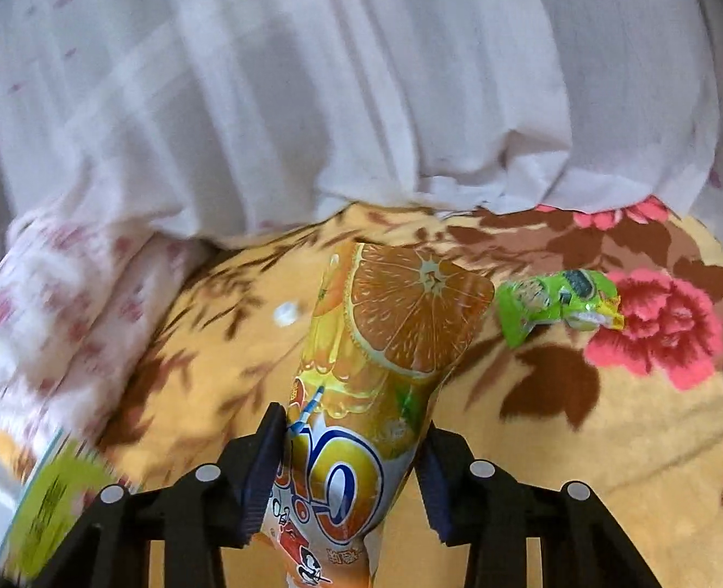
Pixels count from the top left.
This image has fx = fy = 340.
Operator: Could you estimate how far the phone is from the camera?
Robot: Not in frame.
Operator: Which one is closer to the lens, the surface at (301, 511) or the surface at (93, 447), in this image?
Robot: The surface at (301, 511).
